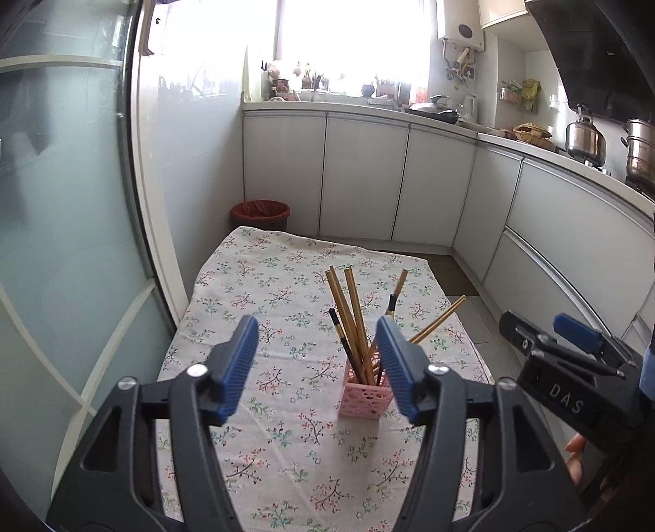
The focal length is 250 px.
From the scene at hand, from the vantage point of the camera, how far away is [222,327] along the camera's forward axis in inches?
18.03

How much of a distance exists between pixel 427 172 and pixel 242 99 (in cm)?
94.7

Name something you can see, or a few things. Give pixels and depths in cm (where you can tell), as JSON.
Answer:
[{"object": "floral tablecloth", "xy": [283, 295], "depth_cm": 55.7}, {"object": "red waste bin", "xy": [260, 213]}, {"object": "frosted glass door", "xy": [62, 225]}, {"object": "small pink perforated holder", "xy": [364, 399], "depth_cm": 28.8}]

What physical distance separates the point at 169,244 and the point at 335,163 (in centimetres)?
89.8

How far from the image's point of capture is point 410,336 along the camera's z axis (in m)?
0.47

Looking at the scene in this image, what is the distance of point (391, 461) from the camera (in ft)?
0.83

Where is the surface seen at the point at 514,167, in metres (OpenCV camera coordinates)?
(0.818, -0.373, 0.749)

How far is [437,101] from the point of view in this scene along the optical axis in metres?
1.11

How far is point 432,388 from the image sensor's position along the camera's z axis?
0.07 metres

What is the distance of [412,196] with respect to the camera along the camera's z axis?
3.889ft

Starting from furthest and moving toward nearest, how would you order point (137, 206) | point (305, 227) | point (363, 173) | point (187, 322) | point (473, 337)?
1. point (305, 227)
2. point (363, 173)
3. point (473, 337)
4. point (187, 322)
5. point (137, 206)

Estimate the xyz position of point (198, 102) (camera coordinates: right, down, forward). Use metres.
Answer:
(-0.354, -0.468, 0.589)

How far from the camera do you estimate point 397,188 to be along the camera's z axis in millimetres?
1165

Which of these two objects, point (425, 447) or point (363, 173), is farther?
point (363, 173)

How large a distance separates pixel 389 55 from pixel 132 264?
73.01 inches

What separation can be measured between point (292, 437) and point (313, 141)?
1104 mm

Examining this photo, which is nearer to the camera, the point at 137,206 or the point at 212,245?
the point at 137,206

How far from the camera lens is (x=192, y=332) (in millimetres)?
427
